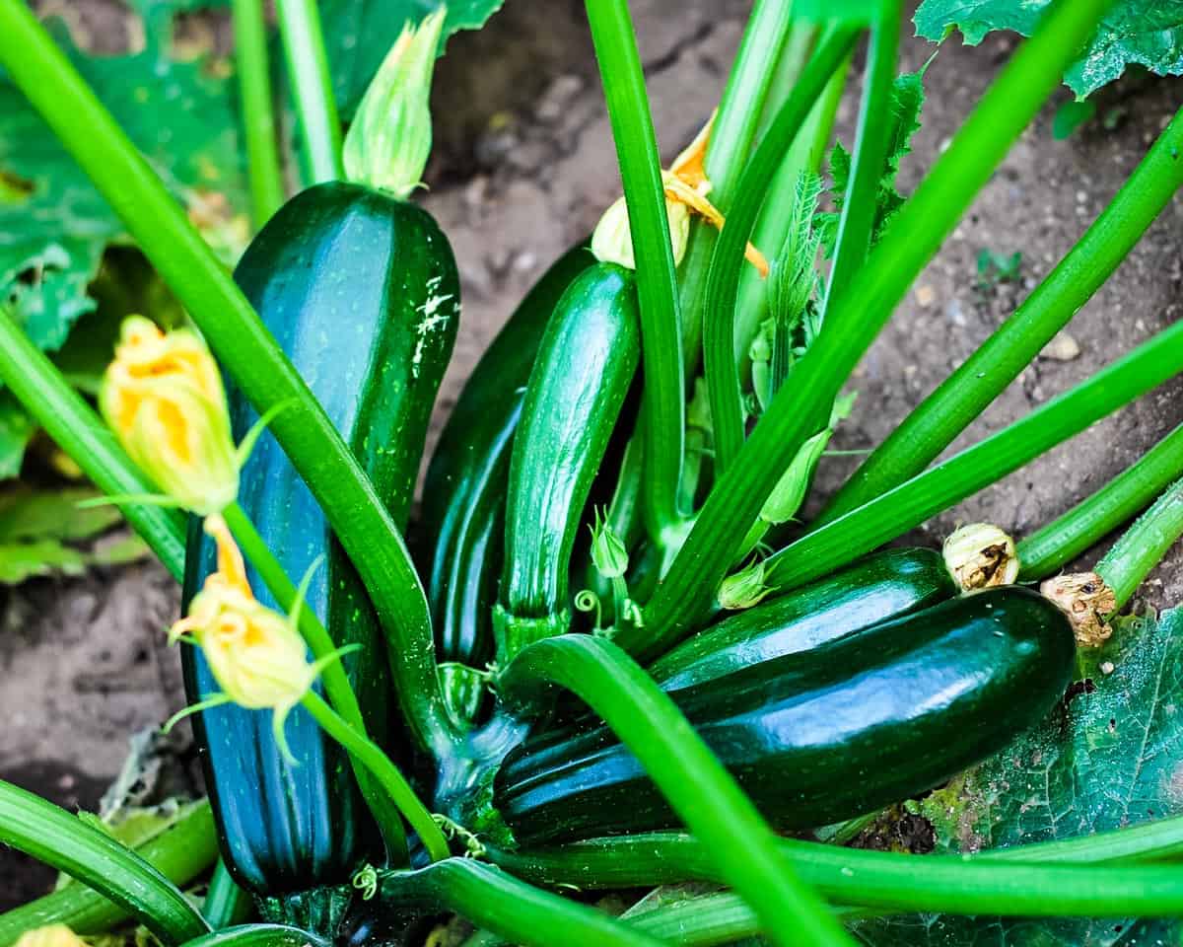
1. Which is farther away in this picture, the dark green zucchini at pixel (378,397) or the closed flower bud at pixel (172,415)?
It would be the dark green zucchini.
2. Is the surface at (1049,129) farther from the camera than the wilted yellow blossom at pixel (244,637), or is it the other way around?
My answer is the surface at (1049,129).
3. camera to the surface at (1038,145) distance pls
It's about 68.9 cm away.
